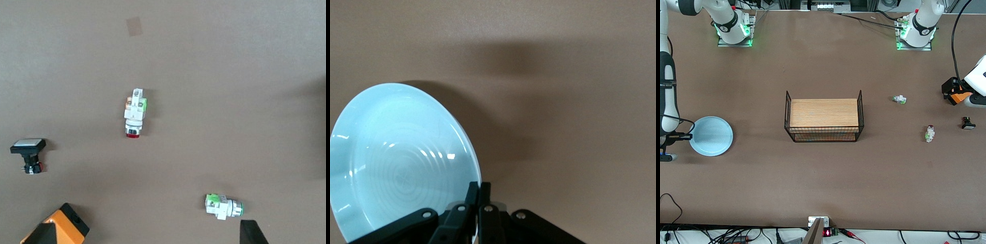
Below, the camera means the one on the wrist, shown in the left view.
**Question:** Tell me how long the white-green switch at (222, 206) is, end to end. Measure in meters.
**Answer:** 0.07

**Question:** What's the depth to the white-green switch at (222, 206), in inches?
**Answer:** 21

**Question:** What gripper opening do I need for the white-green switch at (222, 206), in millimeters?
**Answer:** 37

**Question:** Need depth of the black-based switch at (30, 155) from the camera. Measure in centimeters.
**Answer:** 54

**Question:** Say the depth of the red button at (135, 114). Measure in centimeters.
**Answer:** 51

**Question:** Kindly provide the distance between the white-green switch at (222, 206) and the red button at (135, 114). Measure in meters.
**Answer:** 0.21

